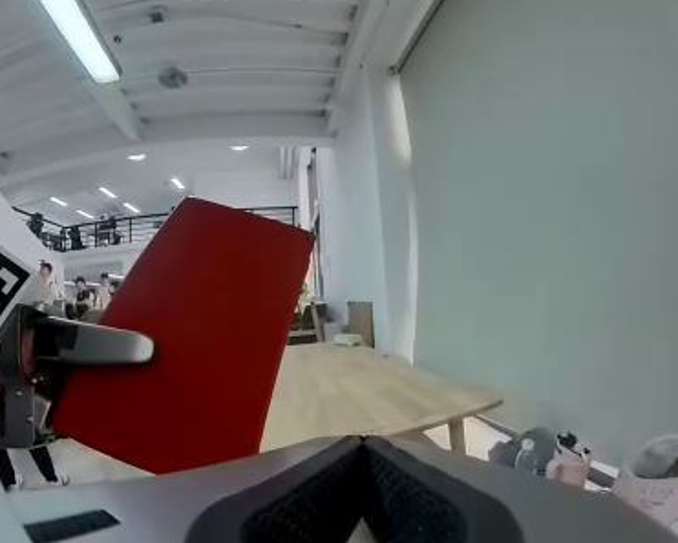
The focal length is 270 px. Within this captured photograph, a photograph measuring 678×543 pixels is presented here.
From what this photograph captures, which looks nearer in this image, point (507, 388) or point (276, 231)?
point (276, 231)

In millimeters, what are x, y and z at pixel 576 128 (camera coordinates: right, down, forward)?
(675, -437, 604)

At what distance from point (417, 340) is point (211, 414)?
1554mm

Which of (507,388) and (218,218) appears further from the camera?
(507,388)

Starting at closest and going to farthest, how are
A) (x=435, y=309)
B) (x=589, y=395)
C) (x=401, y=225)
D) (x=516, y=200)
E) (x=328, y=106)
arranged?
(x=589, y=395)
(x=516, y=200)
(x=435, y=309)
(x=401, y=225)
(x=328, y=106)

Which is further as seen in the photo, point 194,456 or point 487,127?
point 487,127

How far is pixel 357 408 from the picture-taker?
0.72m

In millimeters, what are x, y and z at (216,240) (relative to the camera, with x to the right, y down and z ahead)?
(-130, -34, 286)

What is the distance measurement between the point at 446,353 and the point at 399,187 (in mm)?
1007

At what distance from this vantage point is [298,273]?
11.49 inches

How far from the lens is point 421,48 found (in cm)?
136.7

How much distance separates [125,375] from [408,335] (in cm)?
152.1

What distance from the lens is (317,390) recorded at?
0.90 meters

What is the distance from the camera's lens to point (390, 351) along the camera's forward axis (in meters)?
1.58

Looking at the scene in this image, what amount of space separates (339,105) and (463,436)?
100.07 inches

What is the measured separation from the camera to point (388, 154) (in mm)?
1646

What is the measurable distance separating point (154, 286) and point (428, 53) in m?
1.76

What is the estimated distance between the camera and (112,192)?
391.2 centimetres

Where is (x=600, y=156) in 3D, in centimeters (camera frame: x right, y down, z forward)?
(69.6, -33.6, 54.6)

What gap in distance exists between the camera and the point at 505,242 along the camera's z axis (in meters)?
0.93

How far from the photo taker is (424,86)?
4.538ft

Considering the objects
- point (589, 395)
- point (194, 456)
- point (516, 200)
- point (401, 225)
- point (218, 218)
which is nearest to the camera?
point (194, 456)

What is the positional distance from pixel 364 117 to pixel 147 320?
1.95 m
